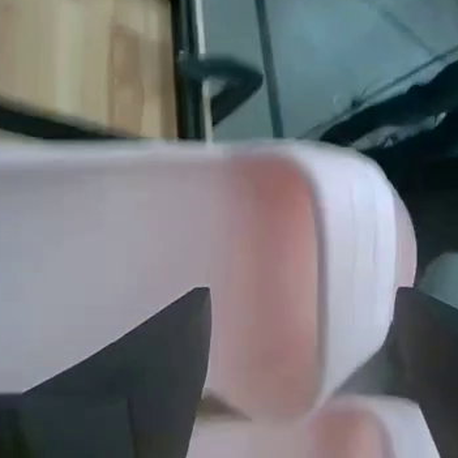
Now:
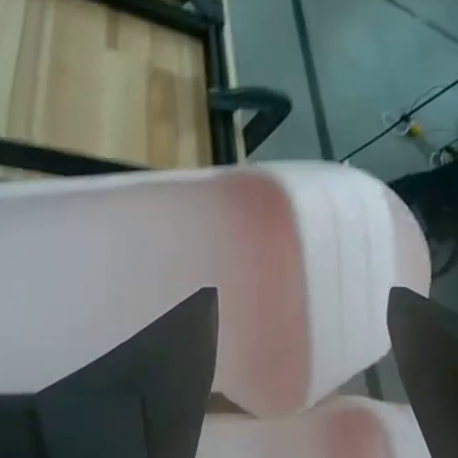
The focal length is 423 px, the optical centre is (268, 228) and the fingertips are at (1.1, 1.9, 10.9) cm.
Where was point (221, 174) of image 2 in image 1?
[234, 153]
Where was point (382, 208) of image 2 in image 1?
[389, 202]
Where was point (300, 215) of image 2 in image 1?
[320, 204]
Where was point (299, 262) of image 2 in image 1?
[318, 257]
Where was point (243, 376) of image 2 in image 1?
[238, 377]
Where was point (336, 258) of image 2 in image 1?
[352, 253]
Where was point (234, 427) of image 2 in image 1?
[226, 430]
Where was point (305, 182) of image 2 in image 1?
[328, 168]
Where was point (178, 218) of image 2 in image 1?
[177, 197]
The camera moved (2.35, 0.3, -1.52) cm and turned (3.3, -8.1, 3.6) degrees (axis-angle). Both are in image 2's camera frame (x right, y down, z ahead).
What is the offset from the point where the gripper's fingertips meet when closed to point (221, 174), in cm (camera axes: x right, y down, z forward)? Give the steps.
In image 1: (234, 153)
Lens distortion: small
Without the rotation = (234, 153) rotated by (-3.3, 8.1, -3.6) degrees = (290, 178)
Shift in x = 290 − 221 = 69 px
Pixels from centre = 290 − 268 = 22 px
Depth = (focal length × move right − pixels from centre × move ahead) ÷ shift = (423 × 2.35 − 22 × (-1.52)) ÷ 69 = (994.05 − (-33.44)) ÷ 69 = 1027.49 ÷ 69 = 14.9 cm
Right of the camera = (x − centre x) × depth ÷ focal length = (221 − 268) × 14.9 ÷ 423 = -1.7 cm
Down from the camera = (y − centre y) × depth ÷ focal length = (174 − 228) × 14.9 ÷ 423 = -1.9 cm
From the fingertips = (right, down, depth) − fingertips = (-1.7, -1.9, 14.9) − (1.1, 1.9, 10.9) = (-2.8, -3.8, 4.0) cm
If I closed now, would that point be between the fingertips? no
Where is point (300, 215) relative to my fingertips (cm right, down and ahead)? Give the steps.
In image 1: (320, 204)
Lens distortion: small
Without the rotation = (320, 204) rotated by (-3.3, 8.1, -3.6) degrees = (381, 223)
Shift in x = 381 − 300 = 81 px
Pixels from centre = 381 − 268 = 113 px
Depth = (focal length × move right − pixels from centre × move ahead) ÷ shift = (423 × 2.35 − 113 × (-1.52)) ÷ 81 = (994.05 − (-171.76)) ÷ 81 = 1165.81 ÷ 81 = 14.4 cm
Right of the camera = (x − centre x) × depth ÷ focal length = (300 − 268) × 14.4 ÷ 423 = 1.1 cm
Down from the camera = (y − centre y) × depth ÷ focal length = (215 − 228) × 14.4 ÷ 423 = -0.4 cm
From the fingertips = (right, down, depth) − fingertips = (1.1, -0.4, 14.4) − (1.1, 1.9, 10.9) = (0.0, -2.3, 3.5) cm
If I closed now, would that point be between the fingertips? no
